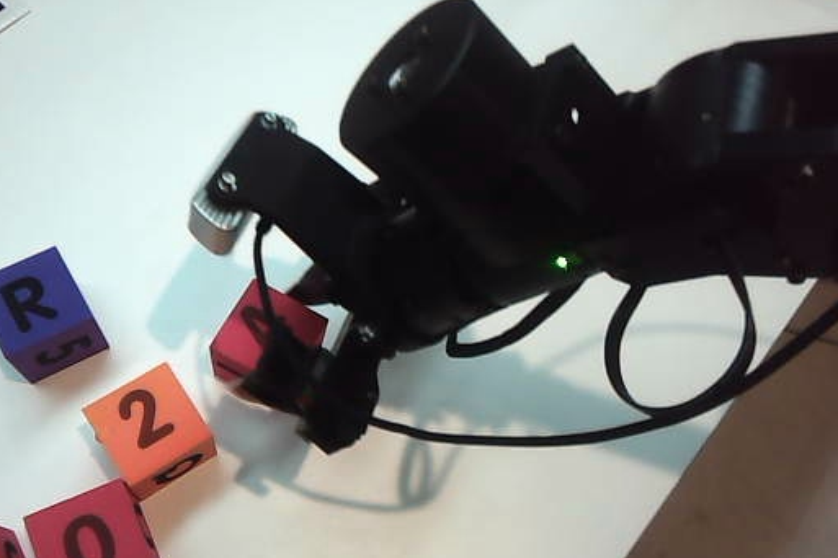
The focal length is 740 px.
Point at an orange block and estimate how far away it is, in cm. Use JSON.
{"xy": [149, 426], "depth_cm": 39.6}
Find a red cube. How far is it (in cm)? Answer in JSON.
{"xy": [90, 540], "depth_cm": 37.4}
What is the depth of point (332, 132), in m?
0.531
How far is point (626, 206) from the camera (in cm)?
24.1
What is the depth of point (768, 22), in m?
0.613
